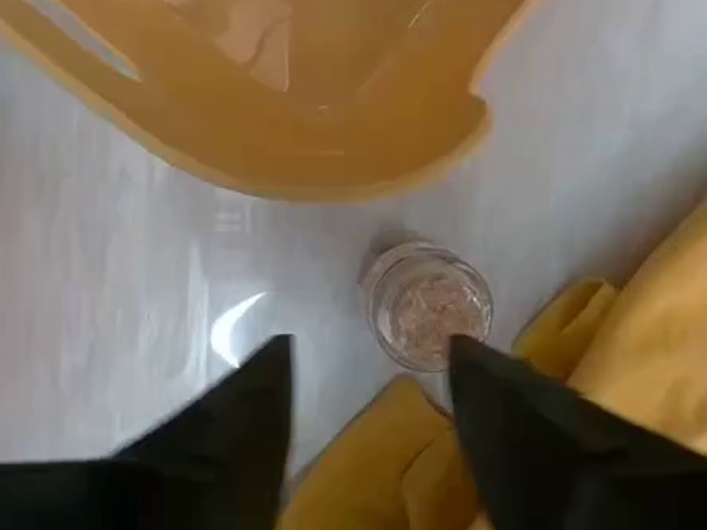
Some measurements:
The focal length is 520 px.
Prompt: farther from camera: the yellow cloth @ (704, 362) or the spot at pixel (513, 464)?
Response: The yellow cloth @ (704, 362)

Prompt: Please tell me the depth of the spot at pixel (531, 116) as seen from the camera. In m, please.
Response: 0.213 metres

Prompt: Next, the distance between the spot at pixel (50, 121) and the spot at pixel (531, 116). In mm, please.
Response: 189 millimetres

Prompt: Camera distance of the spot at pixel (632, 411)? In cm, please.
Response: 19.5 centimetres

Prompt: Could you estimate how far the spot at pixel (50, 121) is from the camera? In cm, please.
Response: 19.5 centimetres

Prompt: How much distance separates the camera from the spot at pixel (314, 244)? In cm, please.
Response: 21.3 centimetres

